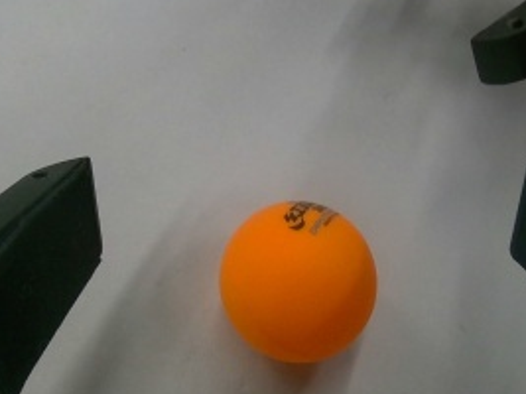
The camera is separated from the orange ball by four inches.
